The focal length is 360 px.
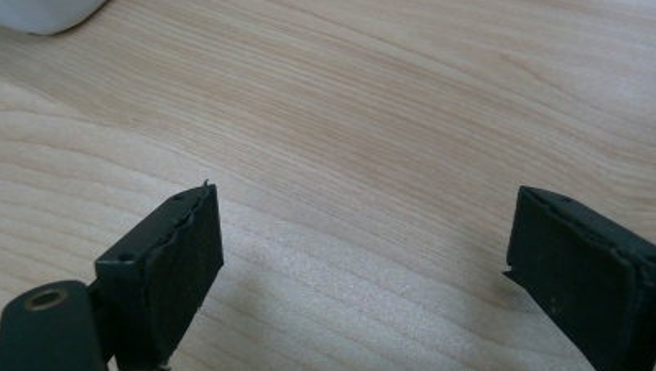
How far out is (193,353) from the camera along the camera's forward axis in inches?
4.03

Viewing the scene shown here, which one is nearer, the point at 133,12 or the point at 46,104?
the point at 46,104

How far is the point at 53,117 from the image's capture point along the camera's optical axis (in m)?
0.14

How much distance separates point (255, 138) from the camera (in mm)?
134

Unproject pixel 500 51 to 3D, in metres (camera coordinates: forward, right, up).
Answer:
(0.146, 0.072, 0.056)

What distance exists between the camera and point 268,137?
134 mm

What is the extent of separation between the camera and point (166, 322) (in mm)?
67

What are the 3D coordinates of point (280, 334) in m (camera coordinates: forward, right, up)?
(0.103, -0.014, -0.043)

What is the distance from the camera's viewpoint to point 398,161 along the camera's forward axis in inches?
4.96

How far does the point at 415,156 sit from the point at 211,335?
87mm

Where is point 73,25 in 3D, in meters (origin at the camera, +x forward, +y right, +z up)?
(0.162, -0.116, 0.073)

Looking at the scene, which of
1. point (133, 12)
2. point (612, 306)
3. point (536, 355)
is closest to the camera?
point (612, 306)

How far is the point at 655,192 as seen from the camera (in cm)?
11.6

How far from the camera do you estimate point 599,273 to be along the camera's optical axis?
64 millimetres

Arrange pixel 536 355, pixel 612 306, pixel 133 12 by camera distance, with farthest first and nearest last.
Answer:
pixel 133 12
pixel 536 355
pixel 612 306

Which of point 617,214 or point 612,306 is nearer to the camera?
point 612,306

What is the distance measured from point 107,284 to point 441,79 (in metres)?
0.13

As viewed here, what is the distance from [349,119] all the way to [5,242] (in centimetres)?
12.5

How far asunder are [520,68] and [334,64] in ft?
0.25

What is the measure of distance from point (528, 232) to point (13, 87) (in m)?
0.20

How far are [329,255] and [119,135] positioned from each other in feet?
0.31

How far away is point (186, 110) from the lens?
14.1 centimetres
